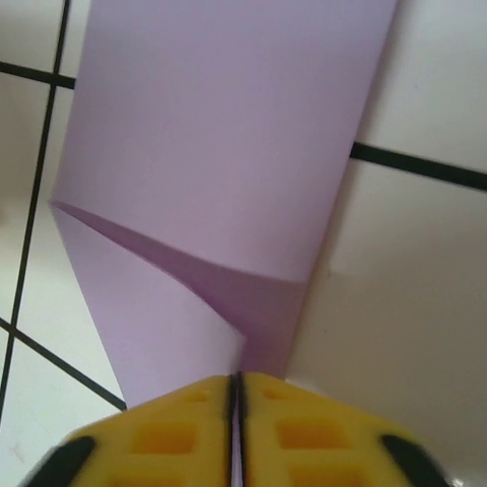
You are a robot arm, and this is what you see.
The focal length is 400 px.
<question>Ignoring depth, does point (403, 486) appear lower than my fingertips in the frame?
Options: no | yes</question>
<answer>yes</answer>
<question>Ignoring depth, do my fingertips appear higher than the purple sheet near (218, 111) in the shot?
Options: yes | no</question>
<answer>no</answer>
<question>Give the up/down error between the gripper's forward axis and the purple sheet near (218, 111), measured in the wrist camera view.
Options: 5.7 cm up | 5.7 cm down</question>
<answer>5.7 cm up</answer>
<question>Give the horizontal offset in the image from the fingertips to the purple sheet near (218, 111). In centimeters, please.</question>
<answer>0.5 cm left</answer>
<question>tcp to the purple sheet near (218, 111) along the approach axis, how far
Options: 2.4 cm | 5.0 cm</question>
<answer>5.0 cm</answer>
